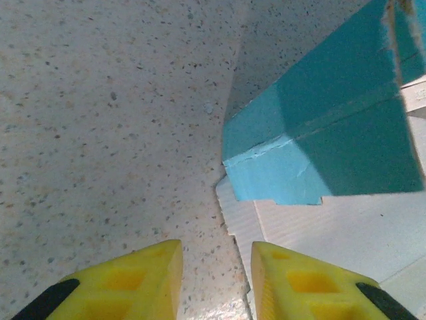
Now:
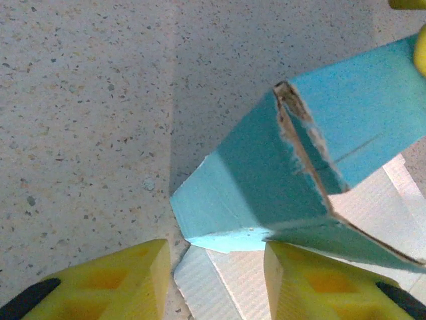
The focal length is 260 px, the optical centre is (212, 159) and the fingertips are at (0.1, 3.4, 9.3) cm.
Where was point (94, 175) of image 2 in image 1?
[165, 88]
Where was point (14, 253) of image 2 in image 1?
[96, 133]
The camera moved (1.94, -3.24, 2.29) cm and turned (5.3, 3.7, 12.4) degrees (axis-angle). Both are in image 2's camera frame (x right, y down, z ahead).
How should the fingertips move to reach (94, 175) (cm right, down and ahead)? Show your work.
In image 1: (165, 88)
Lens distortion: small
Corrected for the turn = (165, 88) rotated by (-5.3, -3.7, -12.4) degrees = (137, 126)
Disparity in y = 126 - 175 = -49 px
Pixels from centre = 126 - 159 = -33 px
Depth = (focal length * move down - pixels from centre * move ahead) / disparity = (260 * (-3.24) - (-33) * 2.29) / (-49) = (-842.4 - (-75.57)) / (-49) = -766.83 / (-49) = 15.6 cm
Right of the camera = (x - centre x) * depth / focal length = (94 - 212) * 15.6 / 260 = -7.1 cm
Down from the camera = (y - centre y) * depth / focal length = (175 - 159) * 15.6 / 260 = 1.0 cm
Offset = (right, down, depth) - fingertips = (-7.1, 1.0, 15.6) - (0.1, 3.4, 9.3) = (-7.2, -2.4, 6.3) cm
Would closing now pinch that exact spot? no
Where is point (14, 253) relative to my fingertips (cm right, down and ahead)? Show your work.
In image 1: (96, 133)
Lens distortion: small
Corrected for the turn = (96, 133) rotated by (-5.3, -3.7, -12.4) degrees = (75, 185)
Disparity in y = 185 - 253 = -68 px
Pixels from centre = 185 - 159 = 26 px
Depth = (focal length * move down - pixels from centre * move ahead) / disparity = (260 * (-3.24) - 26 * 2.29) / (-68) = (-842.4 - 59.54) / (-68) = -901.94 / (-68) = 13.3 cm
Right of the camera ≈ -10.3 cm
Down from the camera ≈ 4.9 cm
Offset = (right, down, depth) - fingertips = (-10.3, 4.9, 13.3) - (0.1, 3.4, 9.3) = (-10.4, 1.5, 4.0) cm
Would closing now pinch that exact spot? no
